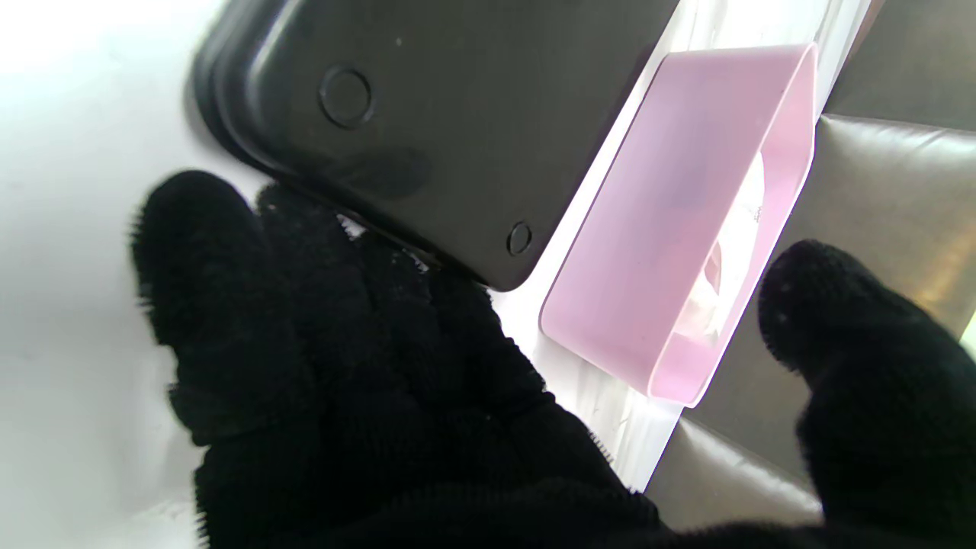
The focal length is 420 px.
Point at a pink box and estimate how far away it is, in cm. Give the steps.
Position in the image: (727, 107)
Edges: (612, 373), (766, 47)
Size in the image = √((766 - 612)² + (373 - 47)²) = 361 px
Real size ≈ 15.3 cm
Depth = focal length × real size / size in the image = 420 × 15.3 / 361 = 17.8 cm
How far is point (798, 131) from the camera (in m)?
0.21
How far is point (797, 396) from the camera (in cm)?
42.4
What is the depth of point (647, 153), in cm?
19.2
